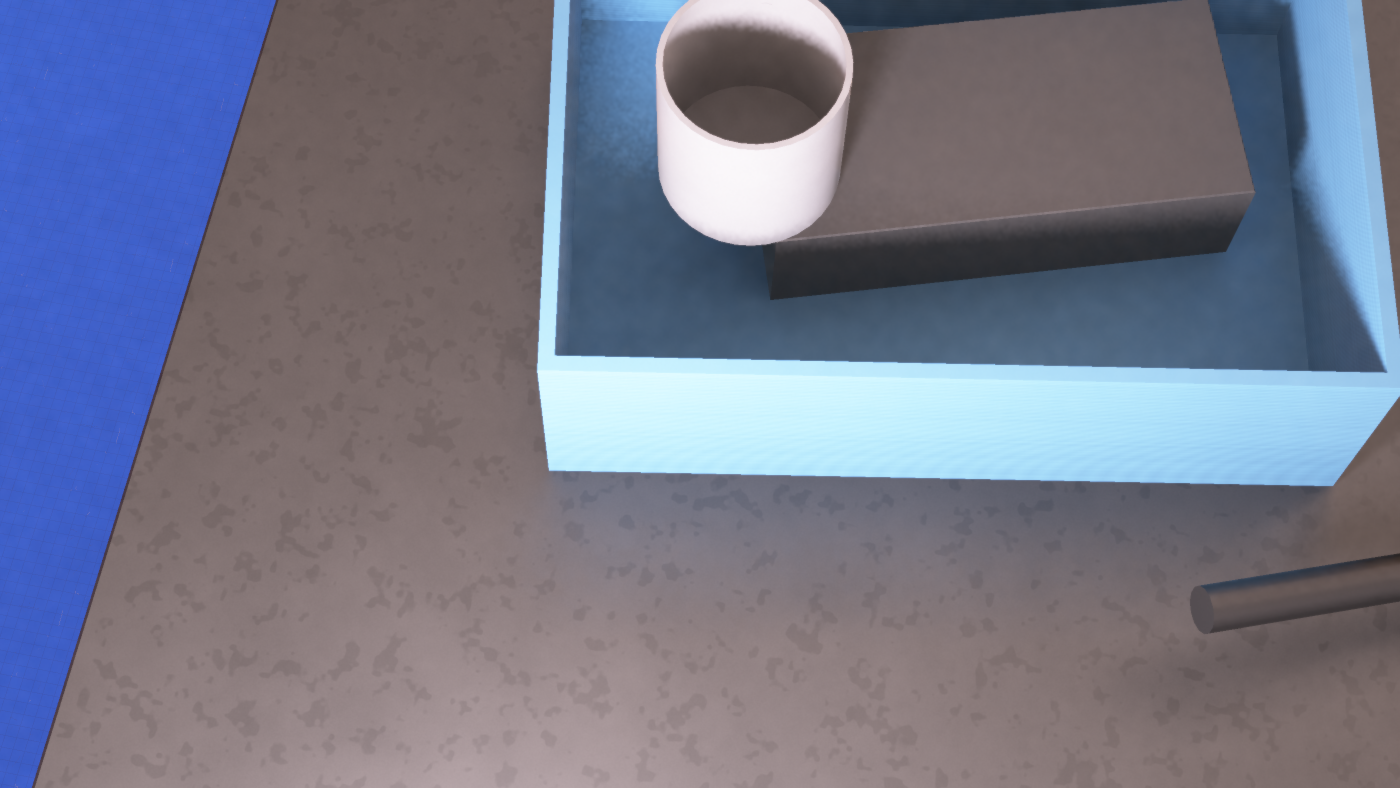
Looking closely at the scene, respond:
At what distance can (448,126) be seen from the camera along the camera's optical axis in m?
1.206

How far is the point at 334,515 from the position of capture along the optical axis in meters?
1.121

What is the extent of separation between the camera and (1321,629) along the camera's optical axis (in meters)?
1.107

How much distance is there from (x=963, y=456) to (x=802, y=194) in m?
0.148

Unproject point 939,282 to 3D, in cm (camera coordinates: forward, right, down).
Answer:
(117.2, 12.0, -5.6)

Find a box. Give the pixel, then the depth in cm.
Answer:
(1027, 151), 112.9 cm

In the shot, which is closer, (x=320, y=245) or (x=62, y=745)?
(x=62, y=745)

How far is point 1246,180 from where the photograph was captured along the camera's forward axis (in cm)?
112.4

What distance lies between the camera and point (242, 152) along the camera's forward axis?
1.198m

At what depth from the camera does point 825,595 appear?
1.110 metres

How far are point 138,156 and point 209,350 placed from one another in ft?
3.779

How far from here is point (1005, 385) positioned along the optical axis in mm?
1030

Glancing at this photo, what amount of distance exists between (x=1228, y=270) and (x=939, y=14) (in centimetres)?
20.0

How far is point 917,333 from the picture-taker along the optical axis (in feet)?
3.809

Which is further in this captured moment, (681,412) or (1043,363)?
(1043,363)

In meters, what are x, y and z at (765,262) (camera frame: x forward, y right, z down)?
(1.170, 0.033, -0.066)

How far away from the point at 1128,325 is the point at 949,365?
0.572ft

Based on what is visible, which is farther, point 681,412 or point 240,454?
point 240,454
